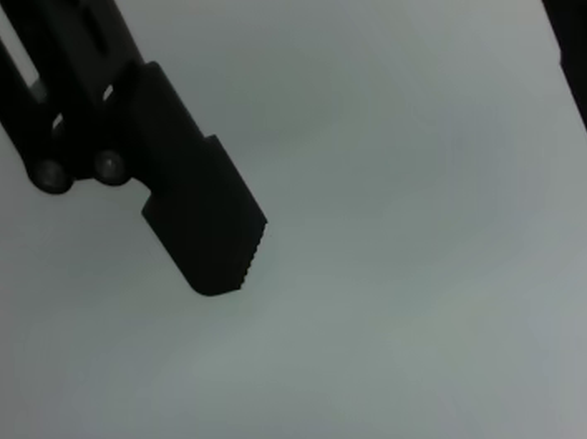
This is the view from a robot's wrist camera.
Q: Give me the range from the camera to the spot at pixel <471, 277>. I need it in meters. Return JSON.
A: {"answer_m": 0.210}
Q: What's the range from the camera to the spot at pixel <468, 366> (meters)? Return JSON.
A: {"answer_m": 0.205}
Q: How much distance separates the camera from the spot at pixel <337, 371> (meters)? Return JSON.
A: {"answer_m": 0.207}
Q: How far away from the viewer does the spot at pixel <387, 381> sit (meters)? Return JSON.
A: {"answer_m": 0.206}
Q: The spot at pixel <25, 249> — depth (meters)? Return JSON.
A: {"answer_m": 0.219}
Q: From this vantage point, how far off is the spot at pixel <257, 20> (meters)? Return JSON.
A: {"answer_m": 0.227}
